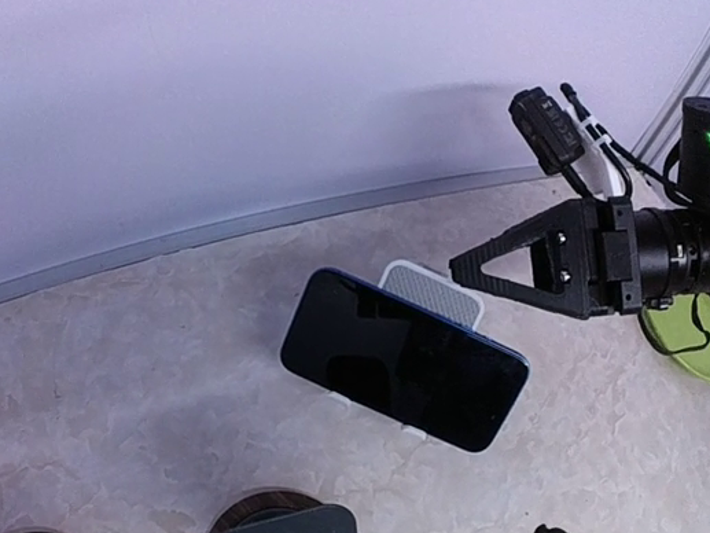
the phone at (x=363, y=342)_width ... 0.069m
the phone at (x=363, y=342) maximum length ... 0.145m
